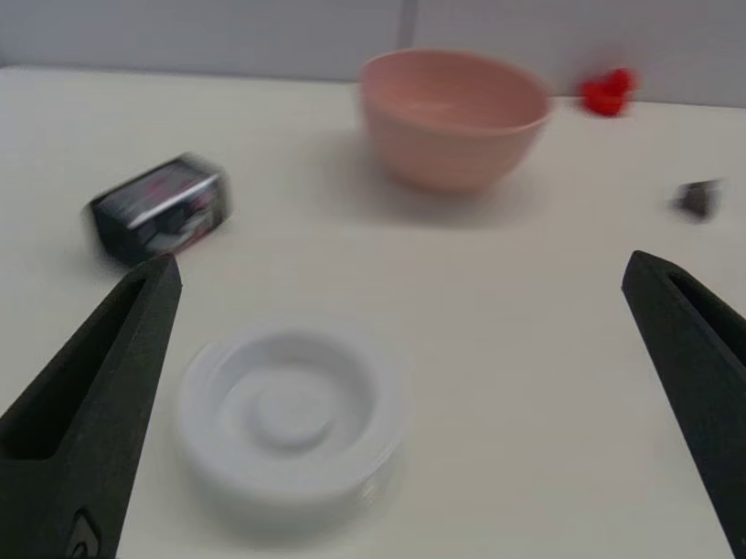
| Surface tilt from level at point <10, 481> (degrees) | 9 degrees |
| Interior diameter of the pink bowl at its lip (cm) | 13.9 cm |
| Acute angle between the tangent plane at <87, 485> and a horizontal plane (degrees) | 86 degrees |
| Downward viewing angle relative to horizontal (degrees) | 41 degrees |
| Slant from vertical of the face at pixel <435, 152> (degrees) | 19 degrees |
